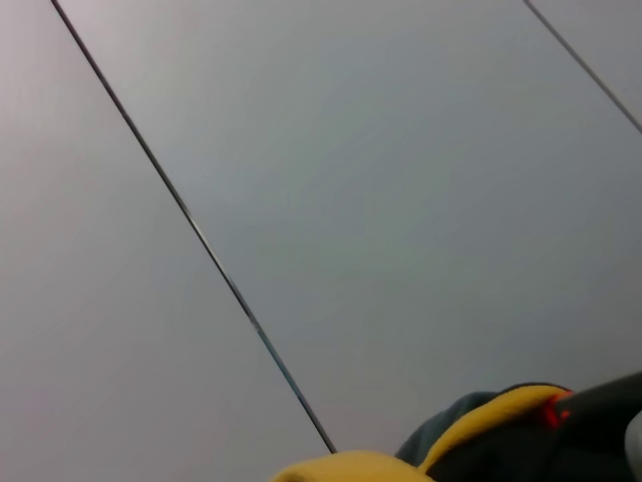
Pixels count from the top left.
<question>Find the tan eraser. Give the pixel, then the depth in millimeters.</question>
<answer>I can't see the tan eraser here.</answer>
<question>Check whether the camera can see a plain grey wall. Yes or no?</question>
<answer>Yes</answer>
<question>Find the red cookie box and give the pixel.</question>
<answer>I can't tell, because I don't see any red cookie box.</answer>
